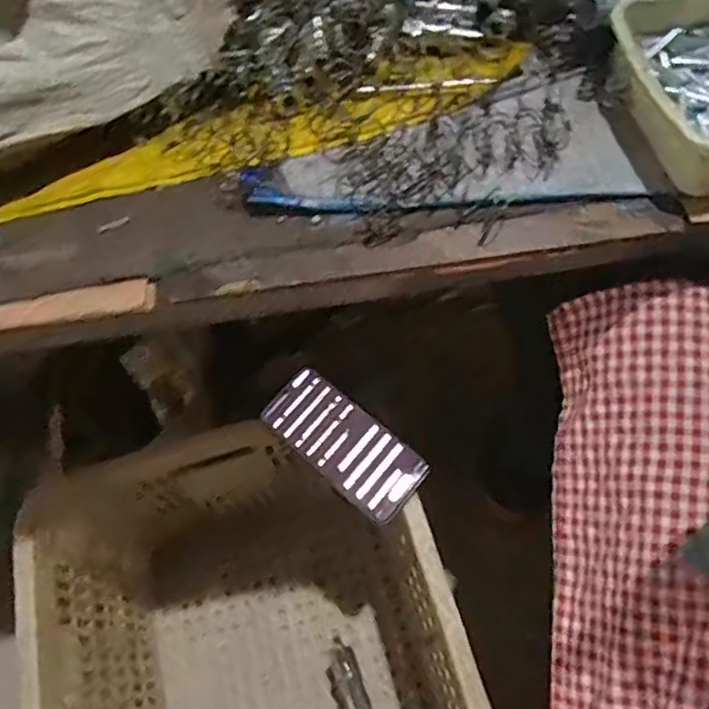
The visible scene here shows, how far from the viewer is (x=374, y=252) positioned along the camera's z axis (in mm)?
355

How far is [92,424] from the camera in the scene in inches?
30.80

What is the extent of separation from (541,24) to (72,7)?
298 mm

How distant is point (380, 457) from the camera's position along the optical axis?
0.571m

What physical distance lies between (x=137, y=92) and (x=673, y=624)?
445 mm

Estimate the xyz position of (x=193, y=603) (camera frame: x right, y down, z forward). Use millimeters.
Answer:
(-209, 323, 805)

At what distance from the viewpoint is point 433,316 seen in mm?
831

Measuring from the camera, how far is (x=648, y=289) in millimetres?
413

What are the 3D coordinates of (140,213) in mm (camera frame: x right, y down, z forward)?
(-131, -86, 381)

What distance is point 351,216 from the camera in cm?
36.2

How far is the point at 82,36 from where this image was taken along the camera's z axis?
1.224 ft

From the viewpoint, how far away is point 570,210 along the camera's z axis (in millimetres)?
358

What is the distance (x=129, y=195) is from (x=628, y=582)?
1.254 ft

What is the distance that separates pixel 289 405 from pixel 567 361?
0.263 meters

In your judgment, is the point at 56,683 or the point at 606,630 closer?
the point at 606,630

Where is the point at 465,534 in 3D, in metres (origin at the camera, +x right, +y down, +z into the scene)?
(0.149, 0.241, 0.832)

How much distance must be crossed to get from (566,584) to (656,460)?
0.349 ft

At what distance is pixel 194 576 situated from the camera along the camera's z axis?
0.811 meters

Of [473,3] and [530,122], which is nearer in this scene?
[530,122]

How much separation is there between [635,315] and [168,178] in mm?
315

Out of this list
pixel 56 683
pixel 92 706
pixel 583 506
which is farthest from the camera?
pixel 92 706

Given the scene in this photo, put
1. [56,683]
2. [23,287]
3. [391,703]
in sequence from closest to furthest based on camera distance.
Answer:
1. [23,287]
2. [56,683]
3. [391,703]
